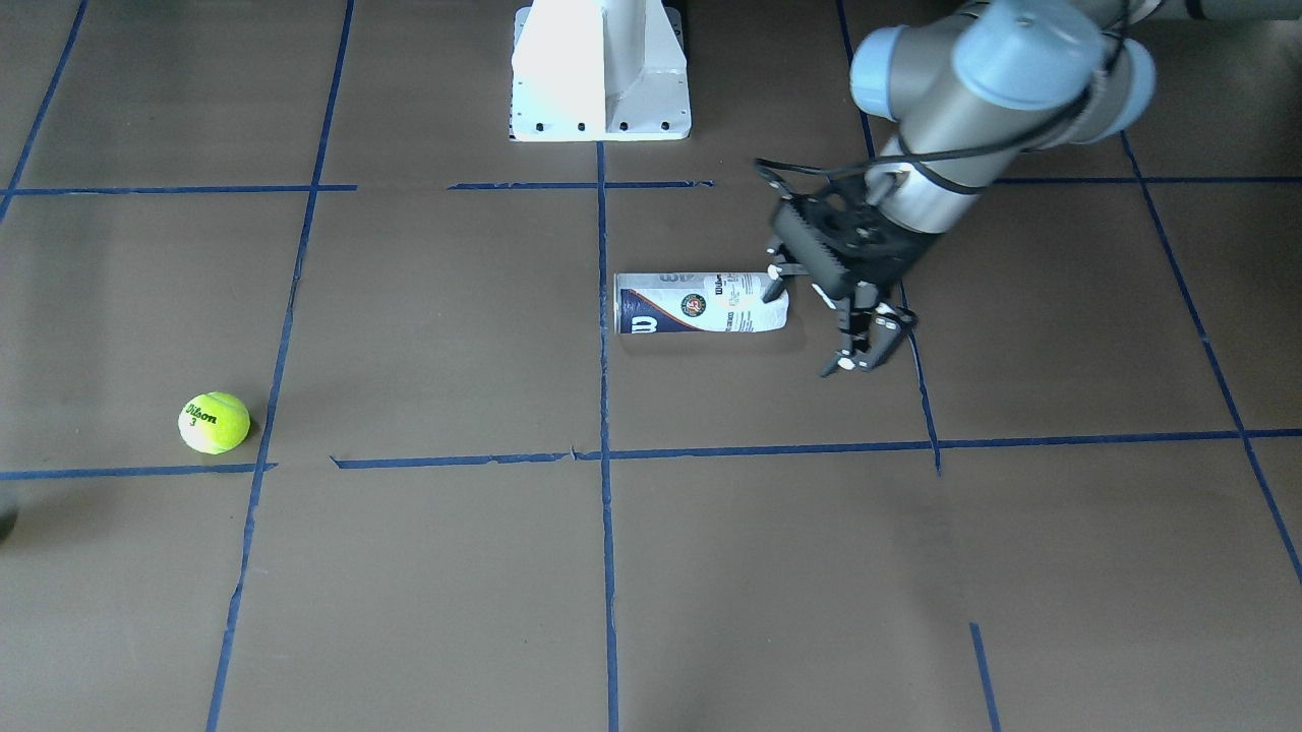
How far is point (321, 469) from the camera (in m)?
0.811
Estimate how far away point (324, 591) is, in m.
0.756
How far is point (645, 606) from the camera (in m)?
0.762
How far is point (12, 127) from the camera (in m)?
0.983
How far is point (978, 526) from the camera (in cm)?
81.7
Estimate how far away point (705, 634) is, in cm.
75.6
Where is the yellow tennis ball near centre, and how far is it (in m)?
(210, 423), 0.766 m
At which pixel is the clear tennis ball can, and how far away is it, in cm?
(644, 303), 84.3 cm
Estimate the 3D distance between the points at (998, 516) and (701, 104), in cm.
70.3
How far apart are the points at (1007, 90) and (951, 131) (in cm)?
4.0
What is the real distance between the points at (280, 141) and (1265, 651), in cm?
138.7
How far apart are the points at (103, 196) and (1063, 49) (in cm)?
112.1
